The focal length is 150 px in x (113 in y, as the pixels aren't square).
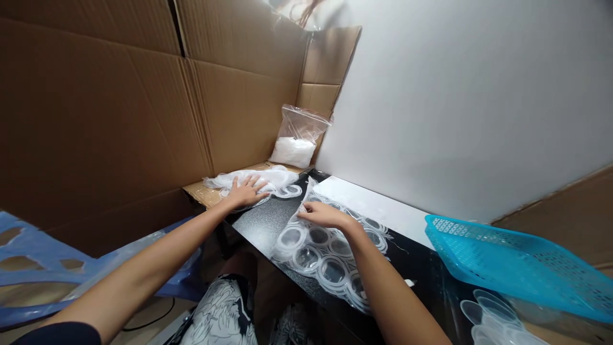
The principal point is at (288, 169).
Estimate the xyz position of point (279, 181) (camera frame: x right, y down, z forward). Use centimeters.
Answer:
(-3.2, 6.1, 55.7)

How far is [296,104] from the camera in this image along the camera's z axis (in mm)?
632

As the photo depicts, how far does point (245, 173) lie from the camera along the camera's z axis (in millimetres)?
552

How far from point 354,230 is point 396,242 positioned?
0.808 ft

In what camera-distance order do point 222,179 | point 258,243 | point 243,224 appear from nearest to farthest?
point 258,243 < point 243,224 < point 222,179

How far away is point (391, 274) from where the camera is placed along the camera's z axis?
9.46 inches

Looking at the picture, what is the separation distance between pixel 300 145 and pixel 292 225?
416mm

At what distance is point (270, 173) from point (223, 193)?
187 millimetres

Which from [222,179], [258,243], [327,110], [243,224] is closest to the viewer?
[258,243]

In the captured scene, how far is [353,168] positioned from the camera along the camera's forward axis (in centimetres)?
100.9

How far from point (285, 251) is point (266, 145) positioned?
51.6 cm

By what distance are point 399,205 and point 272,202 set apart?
1.560ft

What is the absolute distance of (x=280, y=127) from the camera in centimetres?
62.7

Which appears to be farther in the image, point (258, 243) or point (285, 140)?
point (285, 140)

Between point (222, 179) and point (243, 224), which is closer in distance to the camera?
point (243, 224)

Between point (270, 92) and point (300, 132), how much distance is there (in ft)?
0.681

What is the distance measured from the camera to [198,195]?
47.0 cm

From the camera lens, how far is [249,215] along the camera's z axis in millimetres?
434

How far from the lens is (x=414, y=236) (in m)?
0.434

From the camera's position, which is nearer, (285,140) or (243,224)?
(243,224)

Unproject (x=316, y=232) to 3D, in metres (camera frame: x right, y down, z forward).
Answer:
(0.076, 0.224, 0.402)

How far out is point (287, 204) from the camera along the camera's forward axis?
495 millimetres

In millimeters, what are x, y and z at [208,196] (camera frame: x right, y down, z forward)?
(-251, 112, 473)
